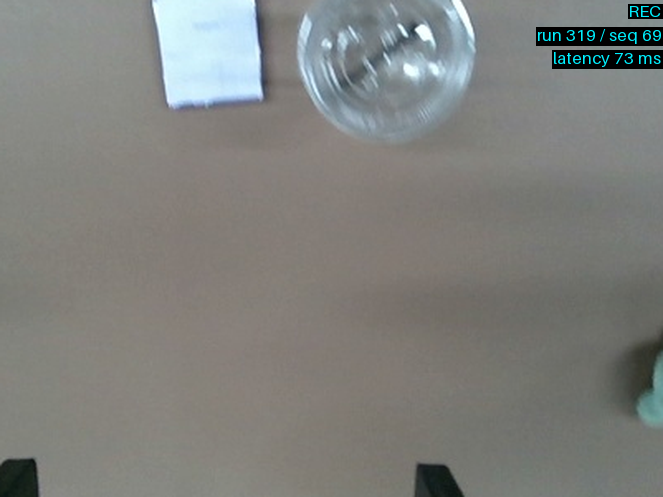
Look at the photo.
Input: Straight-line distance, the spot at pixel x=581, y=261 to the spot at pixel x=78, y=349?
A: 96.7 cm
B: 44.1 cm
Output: B: 44.1 cm
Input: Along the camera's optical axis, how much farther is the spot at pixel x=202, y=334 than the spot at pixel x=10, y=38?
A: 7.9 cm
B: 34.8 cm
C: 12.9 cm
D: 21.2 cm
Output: A: 7.9 cm
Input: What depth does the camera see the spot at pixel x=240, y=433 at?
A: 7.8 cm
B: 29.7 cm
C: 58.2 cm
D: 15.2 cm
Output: C: 58.2 cm
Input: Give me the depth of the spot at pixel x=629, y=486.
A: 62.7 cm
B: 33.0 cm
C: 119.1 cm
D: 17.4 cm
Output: A: 62.7 cm
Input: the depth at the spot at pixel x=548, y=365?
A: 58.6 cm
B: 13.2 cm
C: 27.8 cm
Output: A: 58.6 cm
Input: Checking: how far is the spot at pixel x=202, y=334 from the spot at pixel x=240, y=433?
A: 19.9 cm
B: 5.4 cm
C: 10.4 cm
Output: C: 10.4 cm
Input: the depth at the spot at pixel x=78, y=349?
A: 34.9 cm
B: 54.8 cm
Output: B: 54.8 cm
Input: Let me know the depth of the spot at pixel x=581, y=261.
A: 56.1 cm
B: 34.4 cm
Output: A: 56.1 cm
